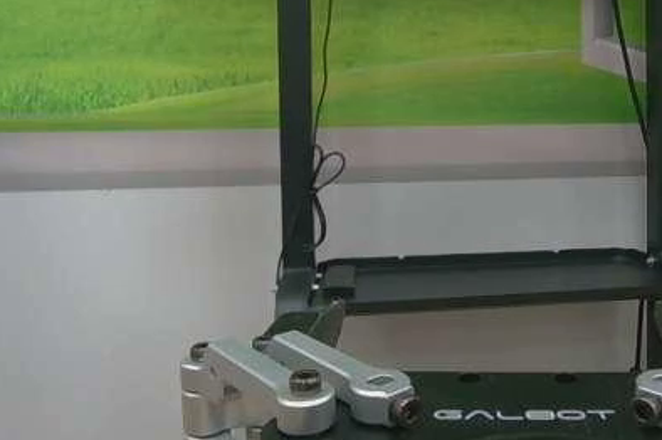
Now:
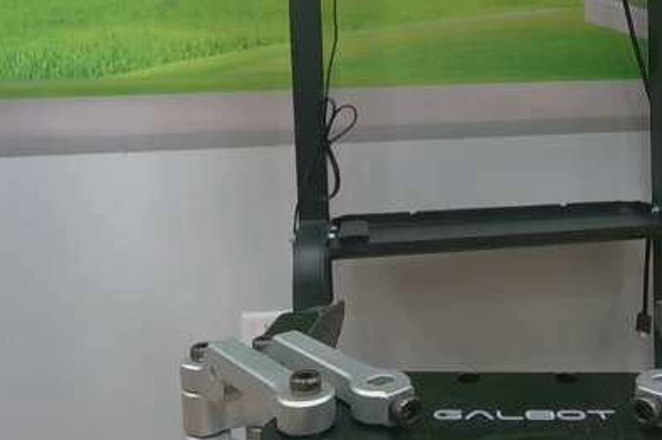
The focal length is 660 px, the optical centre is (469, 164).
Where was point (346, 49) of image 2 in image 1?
[336, 88]
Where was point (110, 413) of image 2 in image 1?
out of view
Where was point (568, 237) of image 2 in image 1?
[560, 296]
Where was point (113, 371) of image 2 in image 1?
[87, 416]
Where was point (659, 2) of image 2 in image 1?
[658, 45]
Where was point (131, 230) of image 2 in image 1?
[111, 270]
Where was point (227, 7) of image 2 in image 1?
[216, 43]
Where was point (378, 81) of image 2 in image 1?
[369, 121]
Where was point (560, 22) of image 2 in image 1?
[556, 64]
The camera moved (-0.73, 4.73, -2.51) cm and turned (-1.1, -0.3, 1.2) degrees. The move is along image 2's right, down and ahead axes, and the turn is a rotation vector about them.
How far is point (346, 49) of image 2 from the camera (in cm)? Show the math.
Match in image 1: (336, 88)
Lens distortion: small
Without the rotation = (336, 88) rotated by (1.1, 0.3, -1.2) degrees = (338, 78)
Parallax in y = 78 - 49 = 29 px
Pixels from centre = 78 - 164 = -86 px
Depth = (focal length * move down - pixels from centre * move ahead) / parallax = (660 * 4.73 - (-86) * (-2.51)) / 29 = (3121.8 - 215.86) / 29 = 2905.94 / 29 = 100.2 cm
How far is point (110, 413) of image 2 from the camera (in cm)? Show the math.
Match in image 1: out of view, so can't triangulate
Estimated depth ≈ 100.2 cm
